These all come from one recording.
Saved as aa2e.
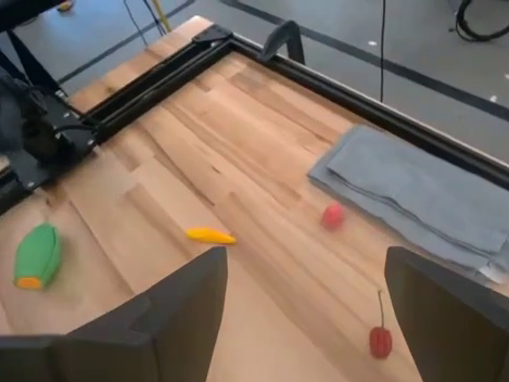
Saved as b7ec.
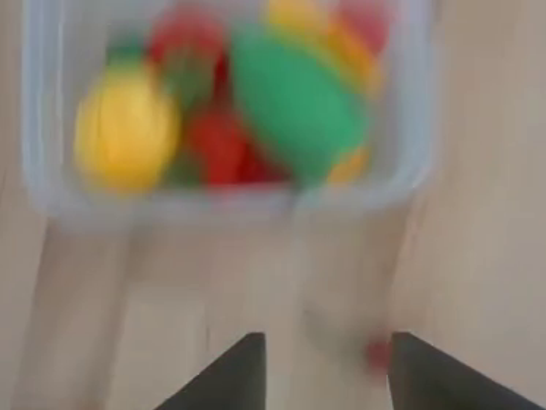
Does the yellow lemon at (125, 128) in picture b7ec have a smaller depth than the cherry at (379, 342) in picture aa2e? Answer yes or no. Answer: Yes
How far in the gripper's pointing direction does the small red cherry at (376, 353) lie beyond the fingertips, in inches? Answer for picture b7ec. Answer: 4.5 in
